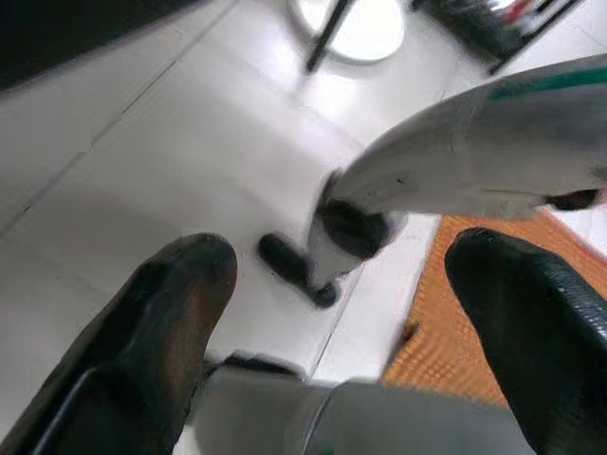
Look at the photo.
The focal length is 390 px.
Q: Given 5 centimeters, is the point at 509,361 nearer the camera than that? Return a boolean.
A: false
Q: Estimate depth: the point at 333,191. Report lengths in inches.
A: 16.9 inches
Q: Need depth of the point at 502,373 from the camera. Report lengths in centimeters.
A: 7.8 centimeters
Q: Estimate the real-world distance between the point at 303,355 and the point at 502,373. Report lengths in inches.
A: 25.3 inches
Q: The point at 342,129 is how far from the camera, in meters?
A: 0.869 meters
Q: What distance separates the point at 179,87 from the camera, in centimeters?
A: 80.9 centimeters
